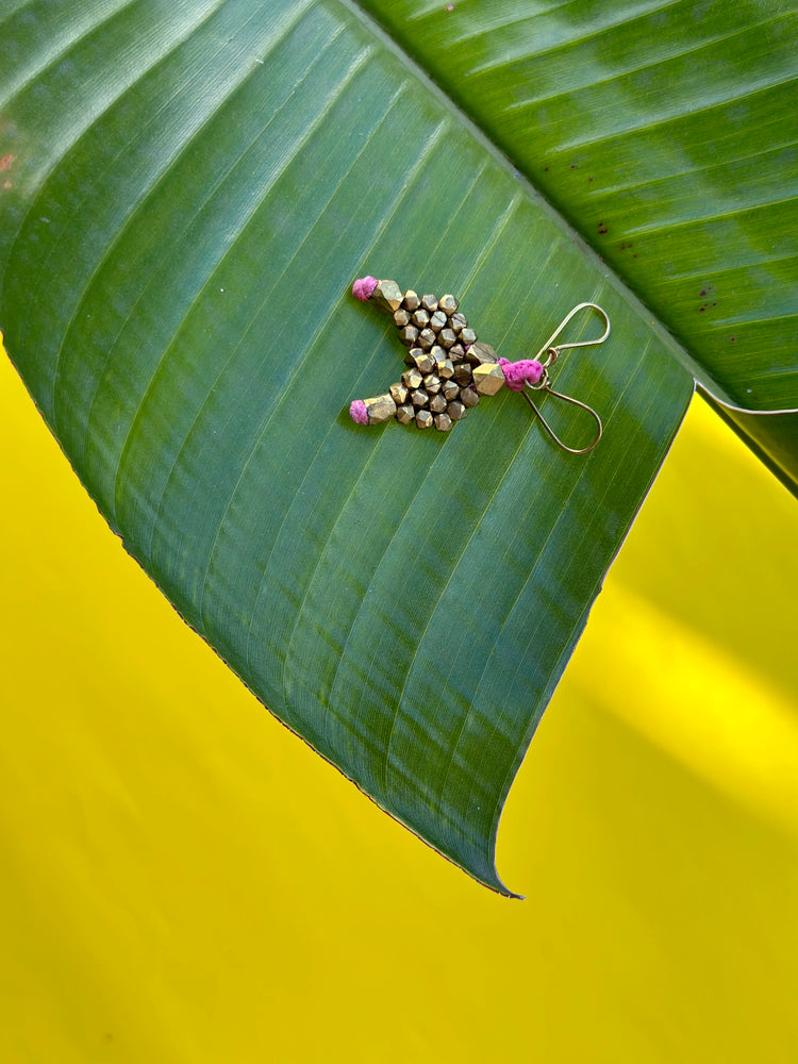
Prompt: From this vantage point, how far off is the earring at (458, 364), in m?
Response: I'd estimate 0.249 meters.

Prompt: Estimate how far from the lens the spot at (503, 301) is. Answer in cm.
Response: Its depth is about 25.2 centimeters.

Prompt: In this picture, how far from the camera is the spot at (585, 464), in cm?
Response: Estimated at 25.4 centimeters.

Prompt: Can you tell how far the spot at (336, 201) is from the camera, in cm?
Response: I'd say 24.4 centimeters.

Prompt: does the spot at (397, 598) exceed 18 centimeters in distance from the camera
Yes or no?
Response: yes

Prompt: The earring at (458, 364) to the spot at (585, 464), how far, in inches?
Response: Best guess: 1.3 inches.

